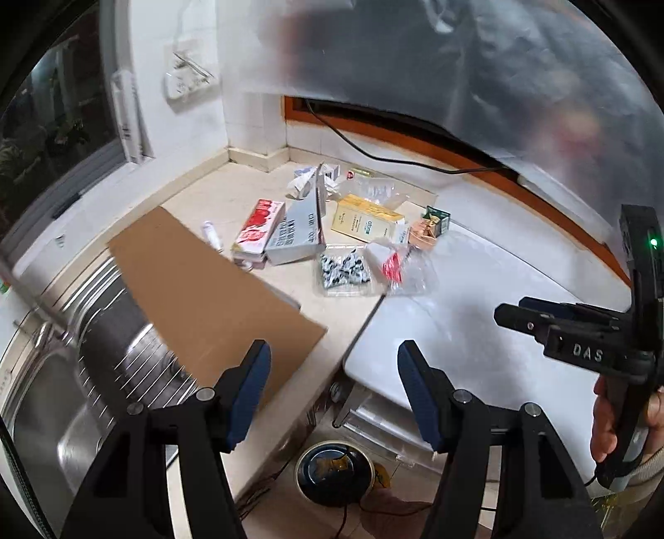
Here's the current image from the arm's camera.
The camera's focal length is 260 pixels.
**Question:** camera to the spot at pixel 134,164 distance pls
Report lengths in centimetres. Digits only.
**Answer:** 42.1

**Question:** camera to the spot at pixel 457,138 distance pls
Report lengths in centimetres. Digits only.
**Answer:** 36.6

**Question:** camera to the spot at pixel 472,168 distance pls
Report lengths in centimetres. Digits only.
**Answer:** 38.3

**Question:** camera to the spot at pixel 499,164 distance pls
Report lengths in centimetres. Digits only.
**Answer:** 36.7

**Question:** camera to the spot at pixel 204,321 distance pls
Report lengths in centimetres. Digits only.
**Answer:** 31.8

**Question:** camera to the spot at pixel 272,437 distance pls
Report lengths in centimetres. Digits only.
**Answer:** 24.1

